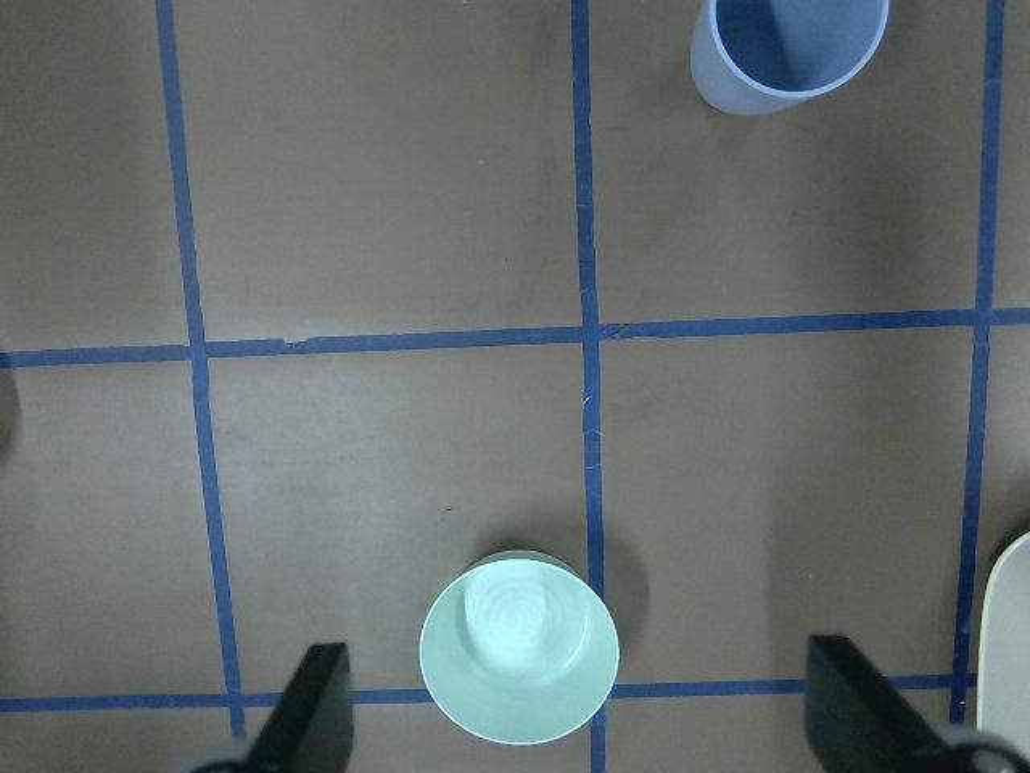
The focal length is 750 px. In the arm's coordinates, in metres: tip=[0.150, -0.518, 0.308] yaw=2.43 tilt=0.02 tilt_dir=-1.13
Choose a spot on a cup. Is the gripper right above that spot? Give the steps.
Cup: pixel (520, 640)
Spot straight below the gripper: (552, 434)
Error right in the picture ≈ -0.024 m
Error up in the picture ≈ -0.137 m
Picture right, in the arm's axes = (cos(yaw), sin(yaw)) = (cos(2.43), sin(2.43)) = (-0.757, 0.653)
Picture up, in the arm's axes = (-sin(yaw), cos(yaw)) = (-0.653, -0.757)
Move = error right × picture right + error up × picture up = -0.024 × (-0.757, 0.653) + (-0.137) × (-0.653, -0.757) = (0.108, 0.088) m
Goal = tip + move = (0.150, -0.518) + (0.108, 0.088) = (0.258, -0.430) m
Distance to move = √(0.108² + 0.088²) = 0.139 m
Lined up (within 0.02 m)? 0.139 ≥ 0.02, so no
